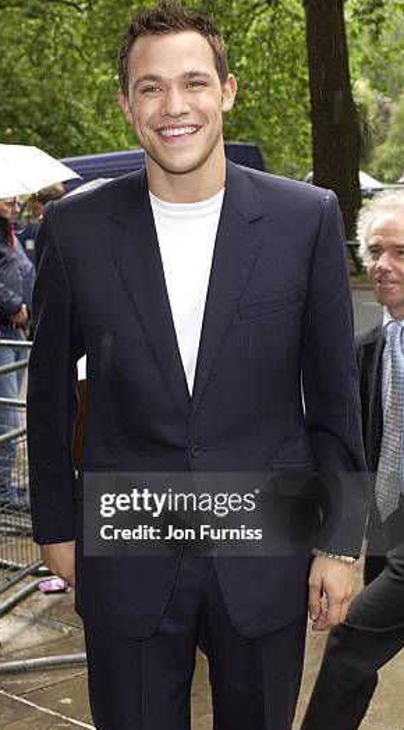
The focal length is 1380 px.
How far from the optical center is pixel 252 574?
2.93 meters

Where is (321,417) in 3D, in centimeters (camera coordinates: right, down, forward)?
(26, 11, 301)

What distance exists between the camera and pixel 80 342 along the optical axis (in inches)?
119

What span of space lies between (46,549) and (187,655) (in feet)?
1.30

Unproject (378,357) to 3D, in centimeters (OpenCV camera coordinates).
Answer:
(54, -2, 426)

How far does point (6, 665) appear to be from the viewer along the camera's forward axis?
5.62 metres

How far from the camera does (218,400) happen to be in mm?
2881

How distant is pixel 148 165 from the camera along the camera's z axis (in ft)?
9.84

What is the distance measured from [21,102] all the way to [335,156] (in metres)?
15.7

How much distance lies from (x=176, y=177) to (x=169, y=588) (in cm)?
87

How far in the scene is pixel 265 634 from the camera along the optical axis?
2921mm

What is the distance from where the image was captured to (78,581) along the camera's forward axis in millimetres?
3024

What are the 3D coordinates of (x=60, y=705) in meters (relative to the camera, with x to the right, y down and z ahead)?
(-0.54, 1.29, 5.25)

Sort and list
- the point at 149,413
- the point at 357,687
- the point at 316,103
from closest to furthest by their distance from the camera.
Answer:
the point at 149,413 < the point at 357,687 < the point at 316,103

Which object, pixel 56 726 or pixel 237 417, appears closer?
pixel 237 417

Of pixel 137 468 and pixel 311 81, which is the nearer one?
pixel 137 468

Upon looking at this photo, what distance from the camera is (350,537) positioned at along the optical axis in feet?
9.82

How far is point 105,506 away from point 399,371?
1.47 meters

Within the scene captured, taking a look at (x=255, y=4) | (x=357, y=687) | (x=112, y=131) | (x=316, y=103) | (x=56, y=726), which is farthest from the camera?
(x=112, y=131)

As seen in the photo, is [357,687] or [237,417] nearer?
[237,417]

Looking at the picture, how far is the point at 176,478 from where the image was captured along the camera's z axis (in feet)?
9.54

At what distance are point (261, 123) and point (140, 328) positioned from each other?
1027 inches

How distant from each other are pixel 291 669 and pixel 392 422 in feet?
4.30
